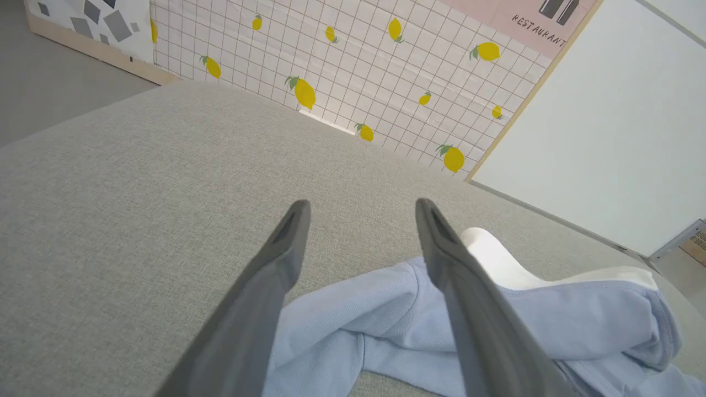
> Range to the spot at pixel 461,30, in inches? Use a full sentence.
In camera coordinates, the spot at pixel 461,30 has a depth of 30.2in.
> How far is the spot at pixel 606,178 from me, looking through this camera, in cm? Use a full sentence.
The camera sees the spot at pixel 606,178 at a depth of 110.3cm.
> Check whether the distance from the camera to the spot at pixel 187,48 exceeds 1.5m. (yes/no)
no
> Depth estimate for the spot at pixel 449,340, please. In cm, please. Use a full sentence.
From the viewpoint of this photo, the spot at pixel 449,340 is 20.3cm away.
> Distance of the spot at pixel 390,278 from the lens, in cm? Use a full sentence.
The z-distance from the camera to the spot at pixel 390,278 is 18.8cm.
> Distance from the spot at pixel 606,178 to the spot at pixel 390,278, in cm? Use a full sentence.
The real-world distance between the spot at pixel 390,278 and the spot at pixel 606,178 is approximately 140.1cm.
